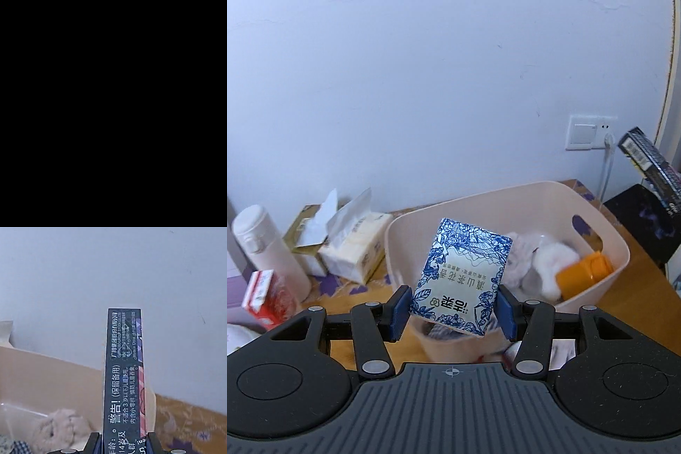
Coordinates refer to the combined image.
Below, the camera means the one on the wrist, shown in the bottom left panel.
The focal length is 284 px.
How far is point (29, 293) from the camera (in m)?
0.562
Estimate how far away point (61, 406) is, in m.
0.456
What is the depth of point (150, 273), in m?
0.479
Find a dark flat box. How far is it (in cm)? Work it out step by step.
Pixel: (123, 396)
Opposite edges: (103, 413), (145, 413)
Size in the image = 145 − 103 = 42 px
True size ≈ 1.9 cm
Depth = focal length × true size / size in the image = 284 × 1.9 / 42 = 12.8 cm
